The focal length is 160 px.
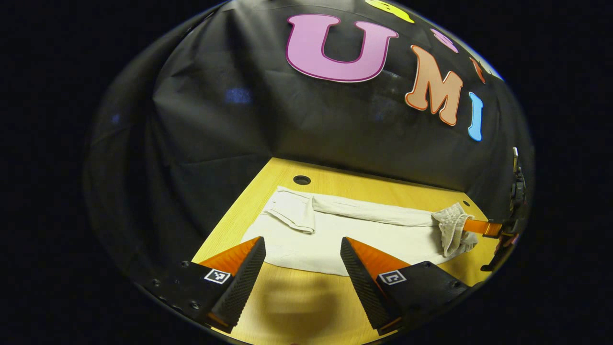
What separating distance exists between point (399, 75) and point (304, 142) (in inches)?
15.73

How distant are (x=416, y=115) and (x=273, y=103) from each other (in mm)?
463

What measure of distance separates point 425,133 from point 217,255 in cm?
63.7

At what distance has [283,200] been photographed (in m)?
0.34

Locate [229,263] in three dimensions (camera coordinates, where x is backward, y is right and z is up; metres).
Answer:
(-0.087, -0.058, -0.075)

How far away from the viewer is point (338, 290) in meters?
0.18

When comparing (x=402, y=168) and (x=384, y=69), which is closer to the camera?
(x=384, y=69)

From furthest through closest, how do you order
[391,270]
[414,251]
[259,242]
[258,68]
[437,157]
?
[437,157] > [258,68] > [414,251] > [259,242] > [391,270]

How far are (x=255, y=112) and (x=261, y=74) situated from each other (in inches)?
5.70

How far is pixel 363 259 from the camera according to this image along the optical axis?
0.10m

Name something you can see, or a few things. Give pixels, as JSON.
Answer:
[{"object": "tabletop", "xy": [297, 306]}]

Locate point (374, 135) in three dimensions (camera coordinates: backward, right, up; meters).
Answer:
(-0.439, 0.217, 0.144)

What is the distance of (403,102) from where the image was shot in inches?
13.84

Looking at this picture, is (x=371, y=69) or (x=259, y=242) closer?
(x=259, y=242)

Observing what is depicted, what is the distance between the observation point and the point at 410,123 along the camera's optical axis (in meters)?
0.40

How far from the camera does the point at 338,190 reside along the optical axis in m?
0.42

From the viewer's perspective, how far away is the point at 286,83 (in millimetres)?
361

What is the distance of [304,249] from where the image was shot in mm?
243
